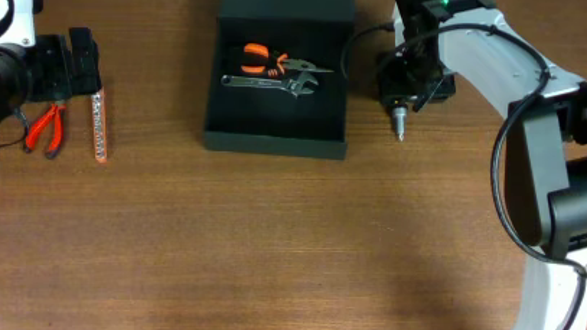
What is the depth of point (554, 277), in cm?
57.6
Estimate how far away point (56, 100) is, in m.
0.65
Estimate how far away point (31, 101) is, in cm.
64.8
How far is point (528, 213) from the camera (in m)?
0.55
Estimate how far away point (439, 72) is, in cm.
80.6
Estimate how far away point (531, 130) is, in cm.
51.8
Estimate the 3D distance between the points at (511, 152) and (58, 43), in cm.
42.6
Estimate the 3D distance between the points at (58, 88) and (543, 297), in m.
0.50
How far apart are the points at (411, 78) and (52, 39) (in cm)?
44.2
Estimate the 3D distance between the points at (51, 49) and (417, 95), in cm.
46.9
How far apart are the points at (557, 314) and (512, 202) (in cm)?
12.6
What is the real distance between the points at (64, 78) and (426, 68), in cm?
42.1
